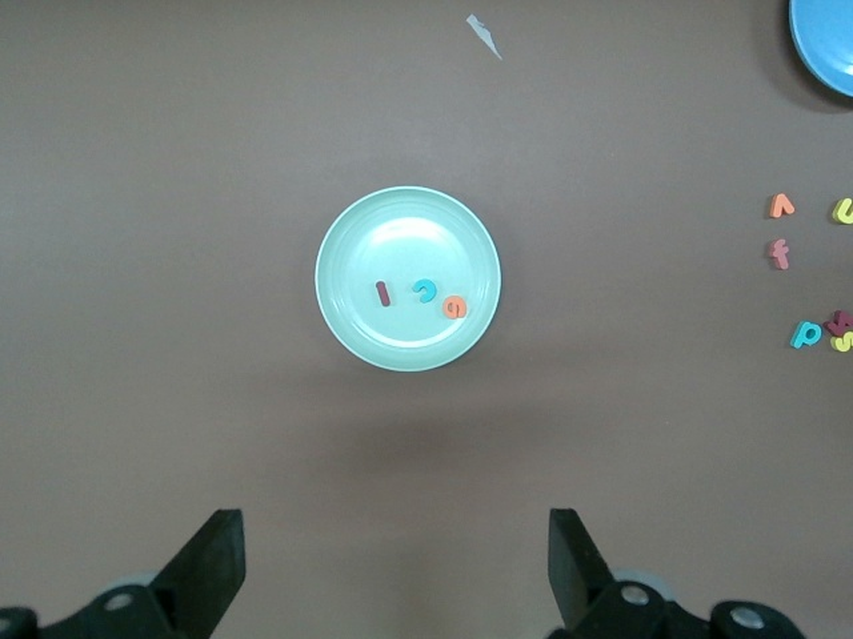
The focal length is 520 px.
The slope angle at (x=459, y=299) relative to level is 4°.
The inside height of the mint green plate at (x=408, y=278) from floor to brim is 16mm.
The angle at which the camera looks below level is 82°.
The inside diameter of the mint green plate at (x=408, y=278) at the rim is 186mm.
